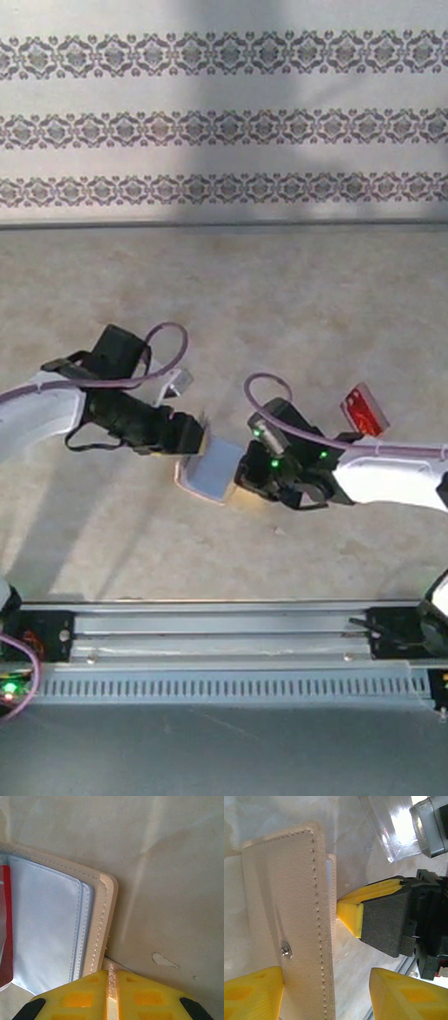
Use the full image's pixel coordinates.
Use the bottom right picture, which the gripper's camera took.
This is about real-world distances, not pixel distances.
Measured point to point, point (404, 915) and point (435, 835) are 6.1 centimetres apart.
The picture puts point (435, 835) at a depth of 13.4 centimetres.
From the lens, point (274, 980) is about 7.9 centimetres away.
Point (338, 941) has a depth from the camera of 20.0 centimetres.
